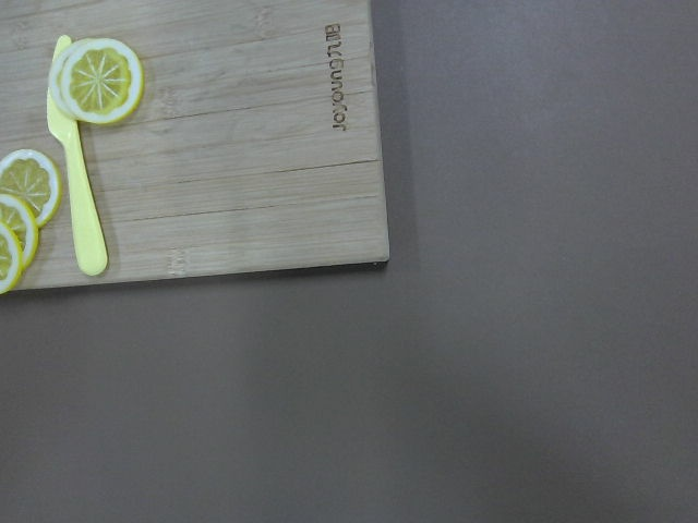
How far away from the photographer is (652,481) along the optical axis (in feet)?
0.99

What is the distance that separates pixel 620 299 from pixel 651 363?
0.04 m

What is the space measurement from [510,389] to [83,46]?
368 millimetres

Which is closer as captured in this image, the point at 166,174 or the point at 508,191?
the point at 508,191

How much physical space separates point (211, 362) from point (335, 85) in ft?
0.68

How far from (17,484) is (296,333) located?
251 mm

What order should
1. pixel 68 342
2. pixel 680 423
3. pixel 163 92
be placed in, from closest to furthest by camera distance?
pixel 680 423, pixel 163 92, pixel 68 342

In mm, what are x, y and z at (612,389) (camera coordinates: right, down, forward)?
(160, 79, 308)

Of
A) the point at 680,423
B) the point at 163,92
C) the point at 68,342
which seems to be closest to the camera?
the point at 680,423

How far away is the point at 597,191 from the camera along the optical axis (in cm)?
31.1

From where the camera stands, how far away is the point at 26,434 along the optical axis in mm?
382

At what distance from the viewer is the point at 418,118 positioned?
33.1 cm

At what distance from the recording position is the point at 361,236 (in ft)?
1.05

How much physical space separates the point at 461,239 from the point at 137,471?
28.3 cm

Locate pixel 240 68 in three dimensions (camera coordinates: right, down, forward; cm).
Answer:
(-7.3, -12.8, 33.6)

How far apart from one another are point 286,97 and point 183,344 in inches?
7.33

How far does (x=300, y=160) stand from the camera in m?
0.33

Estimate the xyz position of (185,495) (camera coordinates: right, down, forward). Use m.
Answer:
(-0.117, 0.167, 0.358)

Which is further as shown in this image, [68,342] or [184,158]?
[68,342]

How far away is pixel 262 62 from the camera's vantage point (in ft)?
1.09

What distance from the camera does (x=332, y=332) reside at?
0.34 metres

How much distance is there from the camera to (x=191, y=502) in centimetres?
35.7

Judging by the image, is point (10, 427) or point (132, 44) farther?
point (10, 427)
